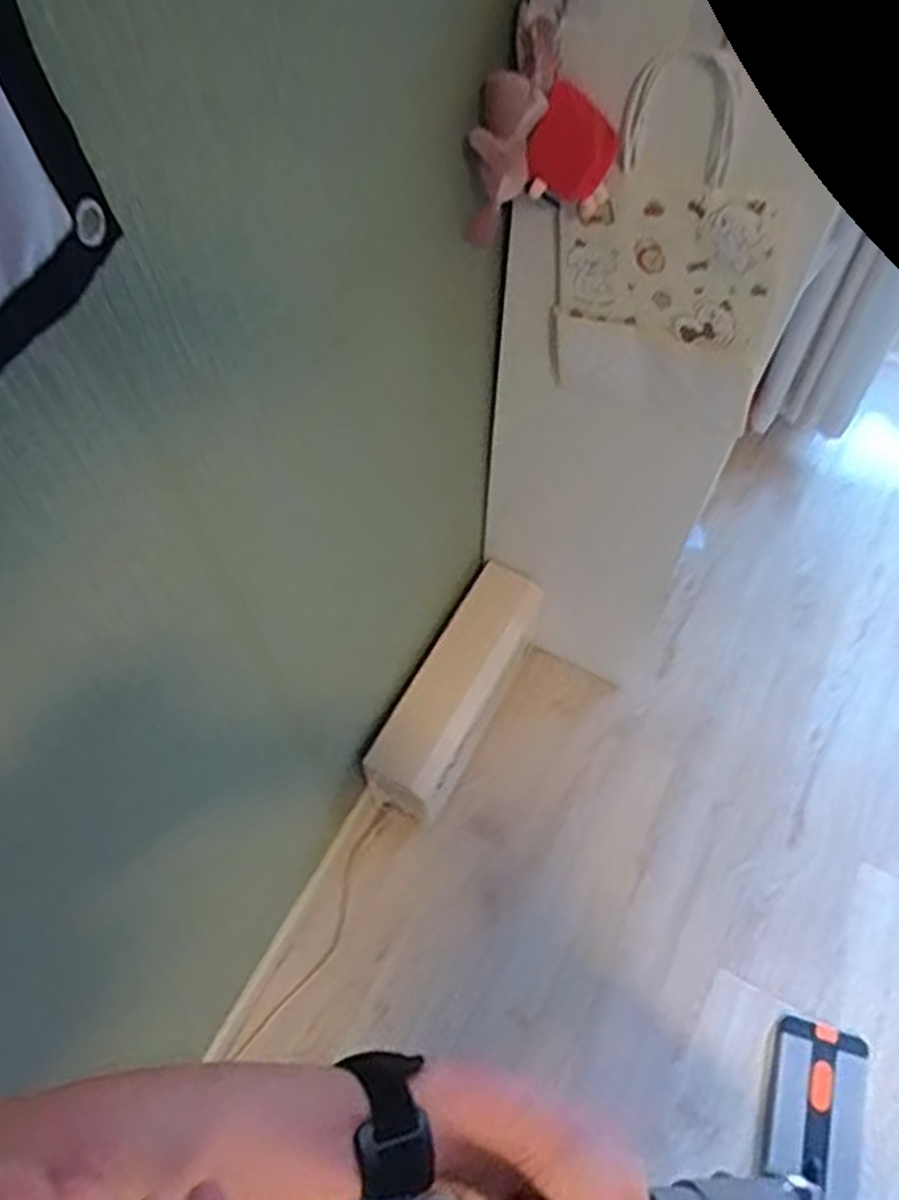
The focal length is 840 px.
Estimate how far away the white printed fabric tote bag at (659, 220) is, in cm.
72.8
